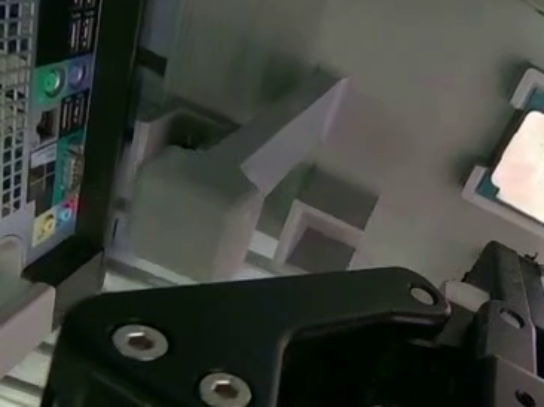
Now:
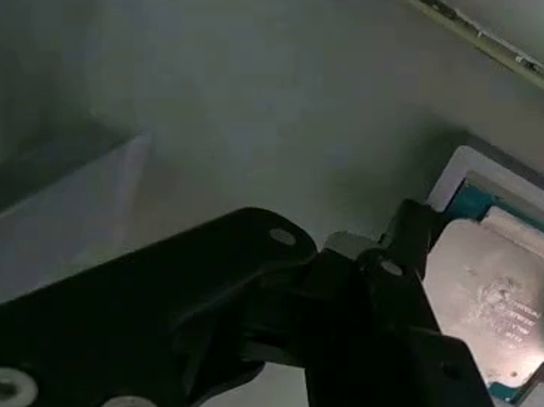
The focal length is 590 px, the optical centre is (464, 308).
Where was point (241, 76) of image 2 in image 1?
[405, 40]
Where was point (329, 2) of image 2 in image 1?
out of view
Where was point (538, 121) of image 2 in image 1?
out of view
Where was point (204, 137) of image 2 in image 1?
[382, 77]
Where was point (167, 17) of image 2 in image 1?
[367, 9]
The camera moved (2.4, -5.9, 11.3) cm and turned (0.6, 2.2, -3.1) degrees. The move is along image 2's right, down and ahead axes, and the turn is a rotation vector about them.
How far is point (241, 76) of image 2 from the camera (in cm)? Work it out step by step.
Match in image 1: (405, 40)
Lens distortion: small
Corrected for the turn = (405, 40) rotated by (-0.6, -2.2, 3.1) degrees = (397, 43)
Shift in x = 397 - 241 = 156 px
Pixels from centre = 397 - 464 = -67 px
Depth = (focal length × move right - pixels from centre × move ahead) / shift = (590 × 2.4 - (-67) × 11.3) / 156 = (1416 - (-757.1)) / 156 = 2173.1 / 156 = 13.9 cm
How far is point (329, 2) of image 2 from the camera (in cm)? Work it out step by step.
Match in image 1: out of view, so can't triangulate
Depth ≈ 12.8 cm
